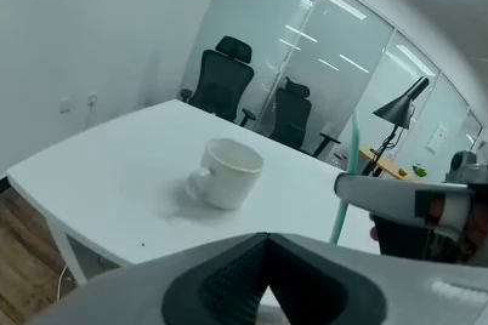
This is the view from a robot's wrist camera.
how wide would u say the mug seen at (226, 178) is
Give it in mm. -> ~80 mm
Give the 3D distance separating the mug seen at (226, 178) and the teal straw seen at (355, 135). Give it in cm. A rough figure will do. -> ~17 cm
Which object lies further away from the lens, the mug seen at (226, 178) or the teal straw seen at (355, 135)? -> the mug
